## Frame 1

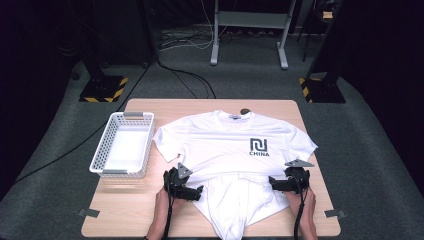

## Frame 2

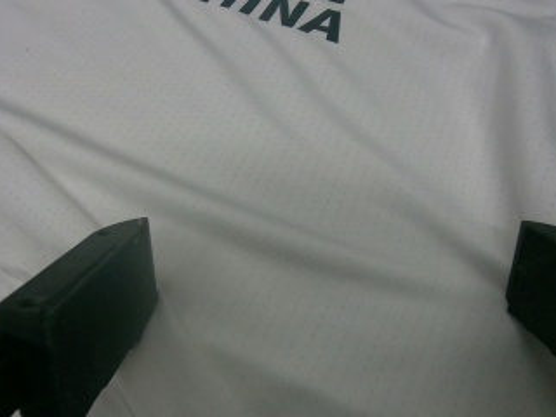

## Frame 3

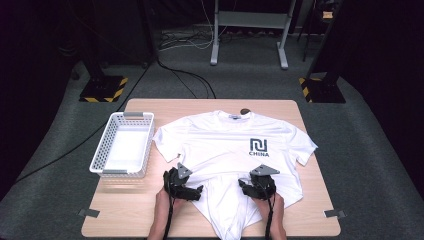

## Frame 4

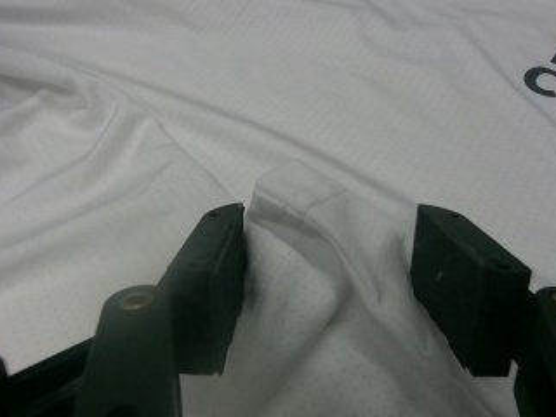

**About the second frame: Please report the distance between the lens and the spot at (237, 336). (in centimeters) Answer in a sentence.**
The camera is separated from the spot at (237, 336) by 11 cm.

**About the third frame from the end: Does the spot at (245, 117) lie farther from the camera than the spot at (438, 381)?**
yes

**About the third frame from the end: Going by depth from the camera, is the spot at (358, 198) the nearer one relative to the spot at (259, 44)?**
yes

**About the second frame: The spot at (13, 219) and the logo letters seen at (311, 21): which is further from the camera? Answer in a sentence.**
Given the spot at (13, 219) and the logo letters seen at (311, 21), the farther one from the lens is the logo letters seen at (311, 21).

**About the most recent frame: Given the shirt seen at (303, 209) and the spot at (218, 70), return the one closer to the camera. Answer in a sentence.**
Of the shirt seen at (303, 209) and the spot at (218, 70), the shallower in depth is the shirt seen at (303, 209).

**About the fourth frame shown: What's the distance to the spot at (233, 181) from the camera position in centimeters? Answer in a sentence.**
The spot at (233, 181) lies at roughly 12 cm from the camera.

